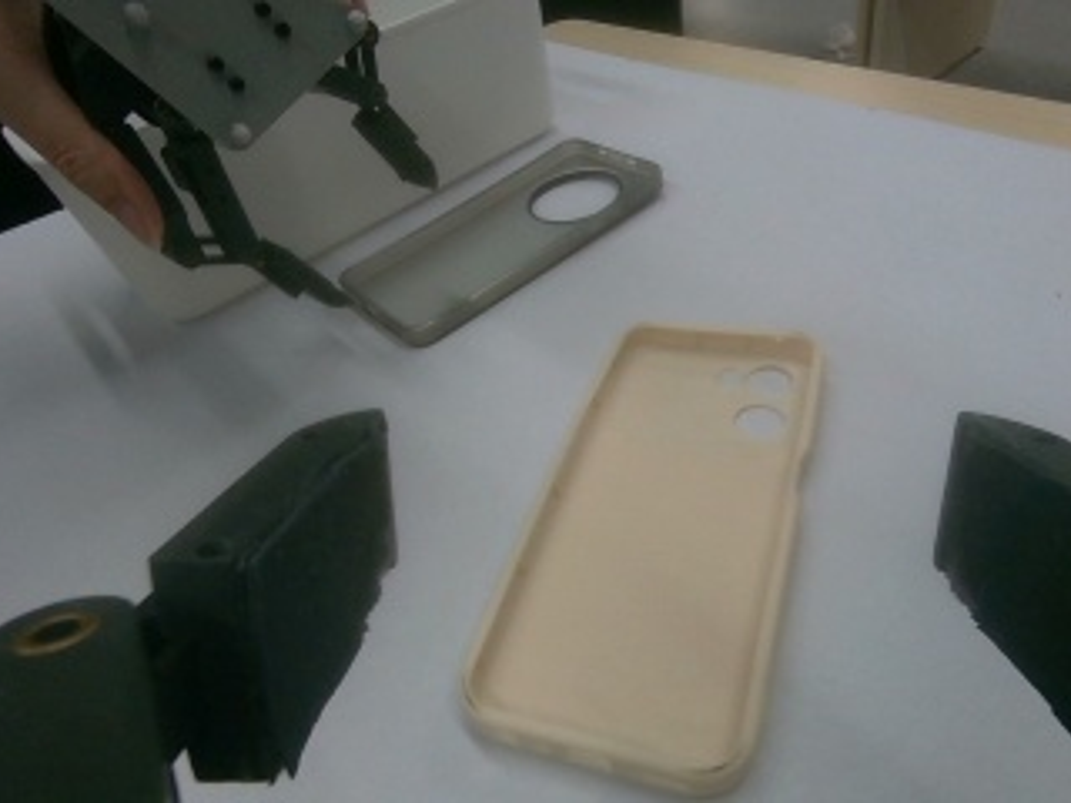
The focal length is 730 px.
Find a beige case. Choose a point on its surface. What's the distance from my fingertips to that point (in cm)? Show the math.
Where the fingertips would meet: at (658, 457), depth ~ 11.2 cm
Beige case: at (620, 660), depth ~ 20.4 cm
Forward = object depth - fingertip depth = 20.4 - 11.2 = 9.2 cm
Right of the fingertips ~ -0.3 cm
Down from the fingertips ~ 6.4 cm
Straight-line distance = sqrt(forward**2 + right**2 + down**2) = sqrt(9.2**2 + (-0.3)**2 + 6.4**2) = 11.2 cm
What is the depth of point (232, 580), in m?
0.061
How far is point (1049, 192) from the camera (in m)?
0.335
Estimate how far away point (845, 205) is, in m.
0.352
